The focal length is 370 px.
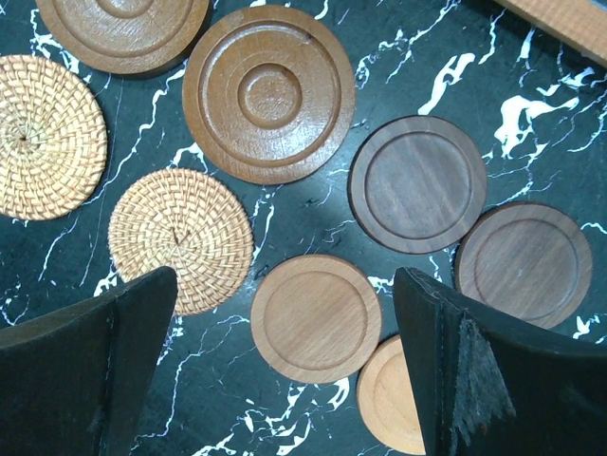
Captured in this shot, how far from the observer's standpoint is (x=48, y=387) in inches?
2.83

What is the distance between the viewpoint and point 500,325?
0.279 ft

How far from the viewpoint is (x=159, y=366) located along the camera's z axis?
26.5cm

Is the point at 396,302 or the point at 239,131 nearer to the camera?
the point at 396,302

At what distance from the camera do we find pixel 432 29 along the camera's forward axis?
23.6cm

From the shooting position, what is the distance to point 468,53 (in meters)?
0.24

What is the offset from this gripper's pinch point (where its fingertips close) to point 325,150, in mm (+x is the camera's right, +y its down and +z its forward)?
(22, -68, 86)

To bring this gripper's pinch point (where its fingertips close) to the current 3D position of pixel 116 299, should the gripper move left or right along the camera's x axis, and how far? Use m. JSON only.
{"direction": "left", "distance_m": 0.043}

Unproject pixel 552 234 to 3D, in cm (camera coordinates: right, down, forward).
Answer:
(16.3, 0.2, 24.2)

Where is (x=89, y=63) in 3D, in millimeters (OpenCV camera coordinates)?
(-134, -105, 231)

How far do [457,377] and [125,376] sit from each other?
8.9cm

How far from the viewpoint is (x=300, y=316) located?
25.2 centimetres

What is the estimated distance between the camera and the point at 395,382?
255mm

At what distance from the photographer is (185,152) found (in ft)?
0.81

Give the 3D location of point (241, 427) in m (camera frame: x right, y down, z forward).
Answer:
(-0.046, 0.142, 0.269)

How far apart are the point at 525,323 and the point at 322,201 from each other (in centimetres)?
17.1

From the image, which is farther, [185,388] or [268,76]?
[185,388]

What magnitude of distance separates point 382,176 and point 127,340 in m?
0.18

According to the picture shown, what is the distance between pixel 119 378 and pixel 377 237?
17.7 cm

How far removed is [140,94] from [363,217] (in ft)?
0.55

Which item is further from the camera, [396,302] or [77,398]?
[396,302]

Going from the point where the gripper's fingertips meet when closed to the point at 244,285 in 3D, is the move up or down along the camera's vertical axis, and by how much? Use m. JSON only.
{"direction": "down", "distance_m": 0.020}

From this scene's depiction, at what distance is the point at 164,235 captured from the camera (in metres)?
0.25

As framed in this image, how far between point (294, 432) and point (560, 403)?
0.25 metres

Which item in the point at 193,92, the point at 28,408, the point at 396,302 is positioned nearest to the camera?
the point at 28,408

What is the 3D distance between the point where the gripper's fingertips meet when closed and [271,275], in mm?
100

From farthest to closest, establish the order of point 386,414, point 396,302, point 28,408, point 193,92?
point 386,414 → point 193,92 → point 396,302 → point 28,408
